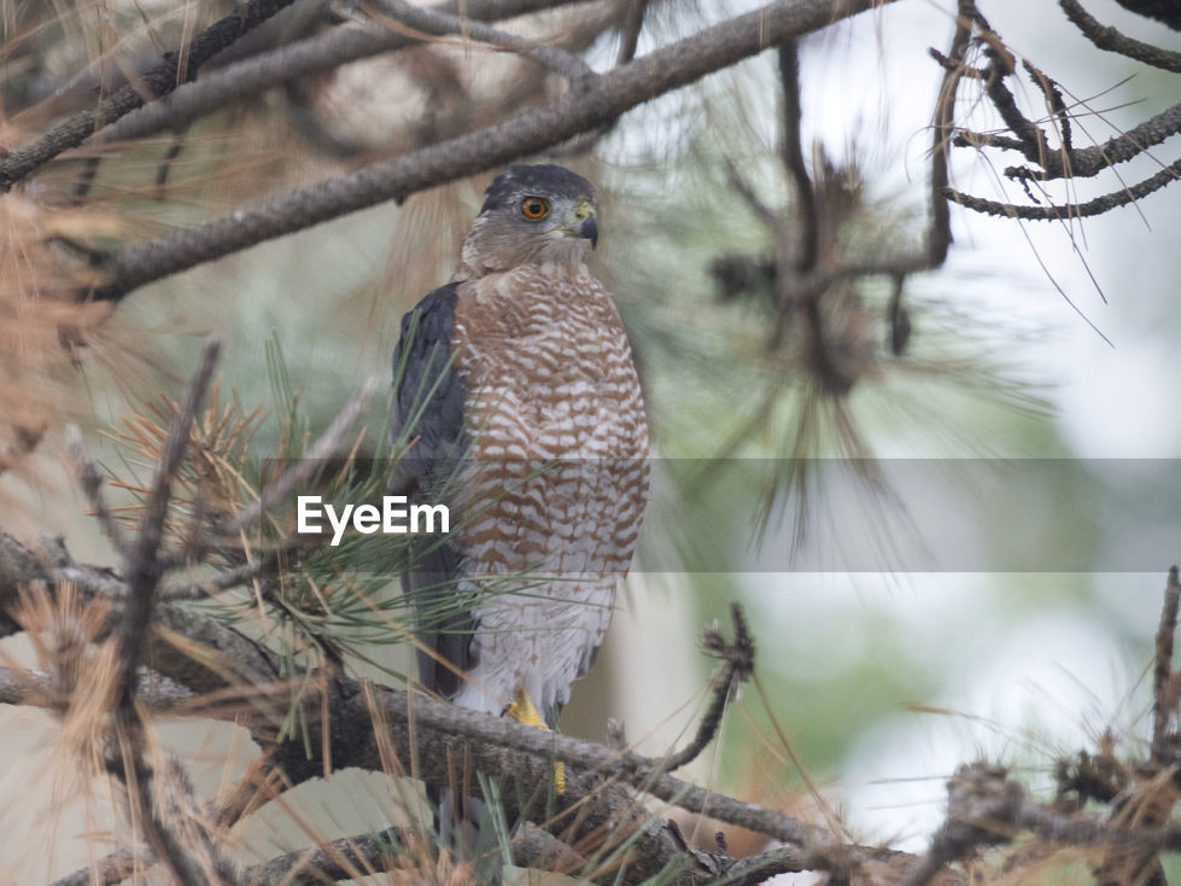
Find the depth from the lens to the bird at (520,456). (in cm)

88.7 centimetres

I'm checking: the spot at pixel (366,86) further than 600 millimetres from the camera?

yes

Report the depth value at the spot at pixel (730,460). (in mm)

1064 millimetres

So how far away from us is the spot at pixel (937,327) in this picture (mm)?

1029 millimetres

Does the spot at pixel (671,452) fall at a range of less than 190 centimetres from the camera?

yes

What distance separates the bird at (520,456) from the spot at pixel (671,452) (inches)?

8.7 inches

